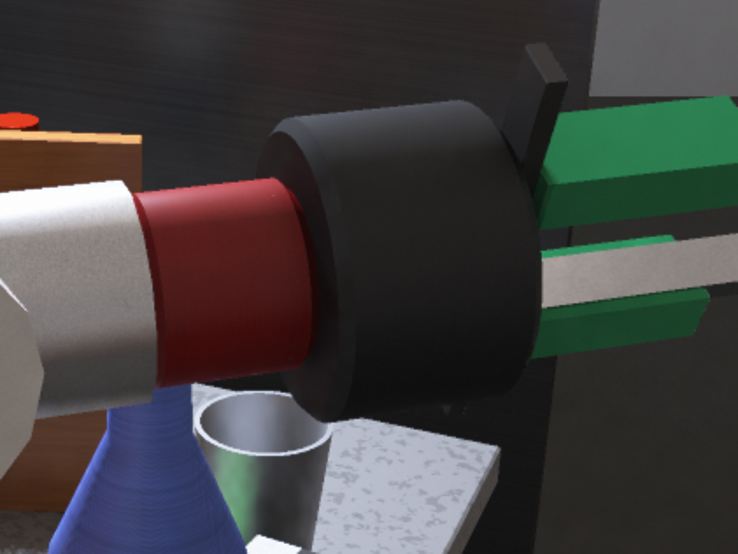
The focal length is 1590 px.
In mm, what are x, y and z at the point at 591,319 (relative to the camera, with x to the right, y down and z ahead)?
(61, 12, 444)

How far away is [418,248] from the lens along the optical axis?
0.378 meters

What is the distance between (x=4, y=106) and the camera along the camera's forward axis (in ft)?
4.135

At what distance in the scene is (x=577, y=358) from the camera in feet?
9.740

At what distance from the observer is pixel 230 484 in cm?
84.0

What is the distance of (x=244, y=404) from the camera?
0.894 meters

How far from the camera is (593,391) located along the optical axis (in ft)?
9.329

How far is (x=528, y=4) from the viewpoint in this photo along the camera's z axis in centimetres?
110.7

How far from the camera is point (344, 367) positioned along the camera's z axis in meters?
0.382

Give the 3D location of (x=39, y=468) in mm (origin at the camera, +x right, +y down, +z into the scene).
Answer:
(-201, 117, 956)

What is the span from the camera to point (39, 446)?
95.0cm
